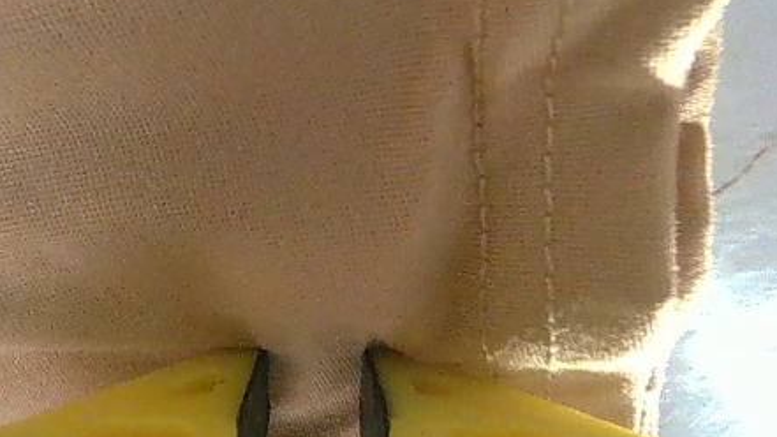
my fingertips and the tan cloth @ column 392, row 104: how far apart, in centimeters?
Right now, the tan cloth @ column 392, row 104 is 4.4 cm from the gripper tips.
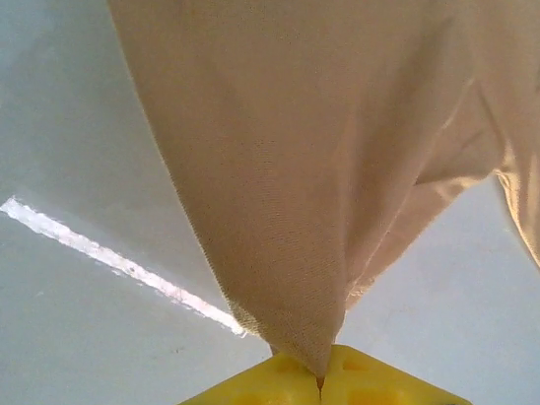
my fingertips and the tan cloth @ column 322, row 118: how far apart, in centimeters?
Right now, the tan cloth @ column 322, row 118 is 7.7 cm from the gripper tips.
